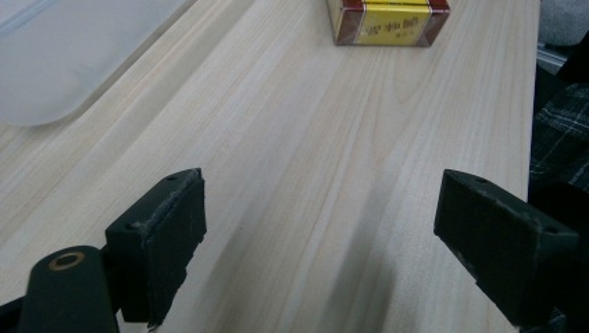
Okay, the box at (388, 21) versus the spot at (545, 144): which one's closer to the camera?
A) the spot at (545, 144)
B) the box at (388, 21)
B) the box at (388, 21)
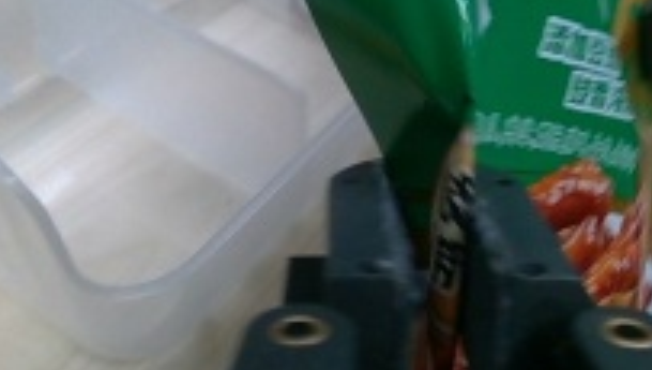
Okay, the spot at (43, 217) versus the spot at (43, 307): which one's closer to the camera?
A) the spot at (43, 217)
B) the spot at (43, 307)
A) the spot at (43, 217)
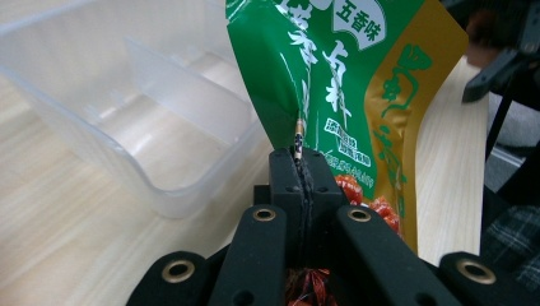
Okay, the spot at (399, 188) versus the bin at (127, 109): which one's closer to the camera?
A) the spot at (399, 188)
B) the bin at (127, 109)
A) the spot at (399, 188)
